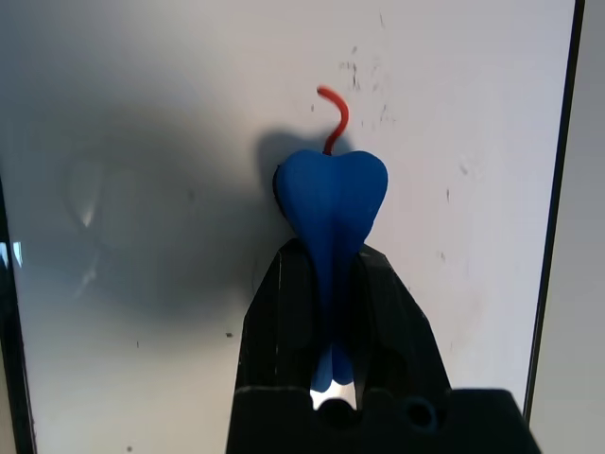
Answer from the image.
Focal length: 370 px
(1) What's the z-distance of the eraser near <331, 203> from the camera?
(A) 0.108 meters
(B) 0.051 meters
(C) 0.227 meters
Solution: A
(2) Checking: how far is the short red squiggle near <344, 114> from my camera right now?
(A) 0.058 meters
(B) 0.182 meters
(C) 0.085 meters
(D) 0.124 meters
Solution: D
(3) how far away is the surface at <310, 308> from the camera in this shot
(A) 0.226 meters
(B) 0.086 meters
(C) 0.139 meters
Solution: B
